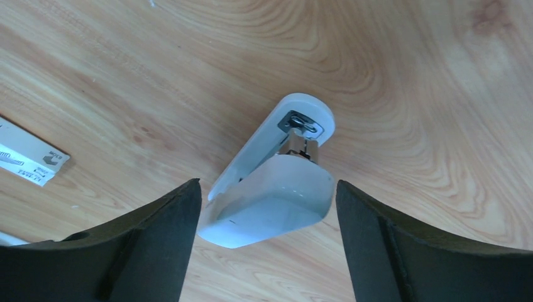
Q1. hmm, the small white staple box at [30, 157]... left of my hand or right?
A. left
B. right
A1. A.

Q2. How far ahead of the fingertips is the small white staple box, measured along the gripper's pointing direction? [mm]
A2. 22 millimeters.

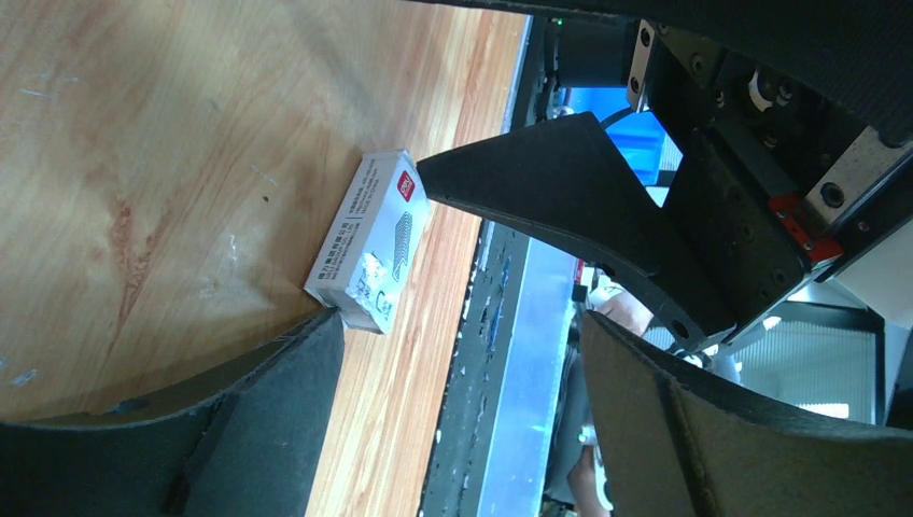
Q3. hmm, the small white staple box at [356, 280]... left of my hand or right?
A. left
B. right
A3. A.

